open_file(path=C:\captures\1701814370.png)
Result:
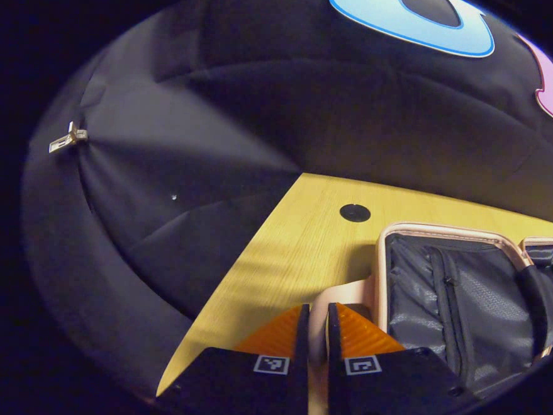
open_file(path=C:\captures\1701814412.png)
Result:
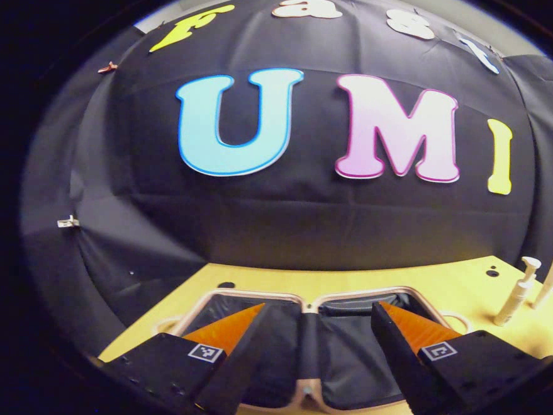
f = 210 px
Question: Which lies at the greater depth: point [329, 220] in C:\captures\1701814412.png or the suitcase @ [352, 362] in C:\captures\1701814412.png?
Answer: point [329, 220] in C:\captures\1701814412.png

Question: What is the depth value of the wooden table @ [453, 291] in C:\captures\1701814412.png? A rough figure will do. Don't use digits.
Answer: thirty-four centimetres

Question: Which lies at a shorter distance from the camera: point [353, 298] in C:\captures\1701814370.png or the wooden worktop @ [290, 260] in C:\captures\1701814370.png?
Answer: point [353, 298] in C:\captures\1701814370.png

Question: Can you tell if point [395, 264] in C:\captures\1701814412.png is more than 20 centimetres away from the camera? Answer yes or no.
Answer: yes

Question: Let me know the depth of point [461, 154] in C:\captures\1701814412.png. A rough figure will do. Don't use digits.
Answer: thirty-seven centimetres

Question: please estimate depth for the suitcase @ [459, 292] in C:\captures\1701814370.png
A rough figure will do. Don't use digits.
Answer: twelve centimetres

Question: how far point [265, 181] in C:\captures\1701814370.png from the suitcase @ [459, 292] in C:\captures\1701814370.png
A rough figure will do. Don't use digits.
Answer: forty-one centimetres

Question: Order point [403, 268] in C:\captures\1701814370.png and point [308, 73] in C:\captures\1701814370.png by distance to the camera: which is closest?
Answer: point [403, 268] in C:\captures\1701814370.png

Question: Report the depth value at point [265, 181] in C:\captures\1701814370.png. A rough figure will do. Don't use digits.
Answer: forty-three centimetres

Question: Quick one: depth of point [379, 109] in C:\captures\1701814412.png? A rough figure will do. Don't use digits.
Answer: thirty-eight centimetres

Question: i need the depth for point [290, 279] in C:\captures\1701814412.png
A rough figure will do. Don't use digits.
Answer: fifty-five centimetres

